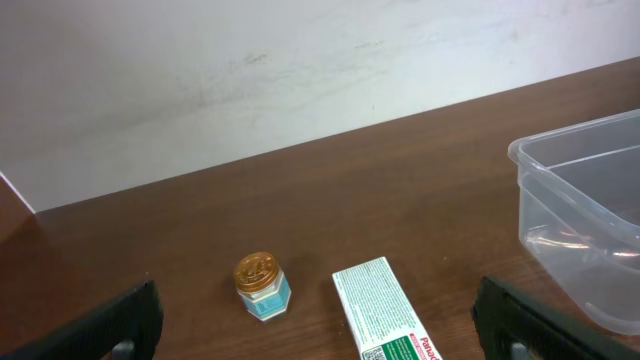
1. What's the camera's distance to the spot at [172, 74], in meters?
Approximately 0.539 meters.
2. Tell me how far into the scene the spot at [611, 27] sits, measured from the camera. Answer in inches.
Looks like 22.5 inches.
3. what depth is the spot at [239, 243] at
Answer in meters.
It's roughly 0.411 meters from the lens.
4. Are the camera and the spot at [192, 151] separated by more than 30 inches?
no
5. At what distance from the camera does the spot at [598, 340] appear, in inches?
Estimated at 2.3 inches.
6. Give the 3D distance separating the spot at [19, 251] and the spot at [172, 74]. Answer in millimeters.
Close to 387 millimeters.
